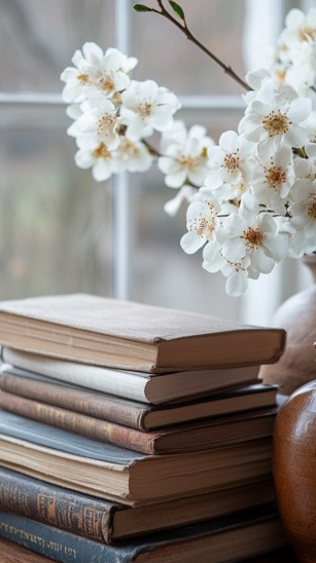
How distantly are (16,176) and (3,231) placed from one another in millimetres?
76

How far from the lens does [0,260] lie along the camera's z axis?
137cm

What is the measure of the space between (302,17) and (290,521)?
555mm

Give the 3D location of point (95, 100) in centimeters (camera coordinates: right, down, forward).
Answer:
(-7, -19, 106)

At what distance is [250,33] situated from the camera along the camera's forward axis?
5.12 feet

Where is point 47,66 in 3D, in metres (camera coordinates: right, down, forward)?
(-0.15, -0.29, 1.36)

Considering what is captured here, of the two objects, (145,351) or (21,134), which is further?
(21,134)

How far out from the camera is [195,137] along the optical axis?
1.18 meters

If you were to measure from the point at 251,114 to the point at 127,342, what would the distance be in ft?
0.81

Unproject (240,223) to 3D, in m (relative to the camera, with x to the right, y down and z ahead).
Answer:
(0.08, -0.05, 0.97)

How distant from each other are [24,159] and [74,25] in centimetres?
20

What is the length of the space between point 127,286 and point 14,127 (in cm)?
27

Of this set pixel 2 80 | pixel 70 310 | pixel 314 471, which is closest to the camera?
pixel 314 471

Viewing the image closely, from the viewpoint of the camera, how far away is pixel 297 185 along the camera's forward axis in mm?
966

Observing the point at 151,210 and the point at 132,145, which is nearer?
the point at 132,145

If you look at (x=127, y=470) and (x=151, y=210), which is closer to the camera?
(x=127, y=470)

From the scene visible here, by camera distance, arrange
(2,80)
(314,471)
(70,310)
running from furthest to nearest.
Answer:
(2,80), (70,310), (314,471)

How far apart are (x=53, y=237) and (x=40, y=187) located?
2.9 inches

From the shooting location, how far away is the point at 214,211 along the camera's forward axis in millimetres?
996

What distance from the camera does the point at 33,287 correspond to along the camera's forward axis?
1404 millimetres

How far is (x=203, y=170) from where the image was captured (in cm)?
117

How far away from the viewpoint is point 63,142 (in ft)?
4.56

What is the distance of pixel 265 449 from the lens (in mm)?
1050
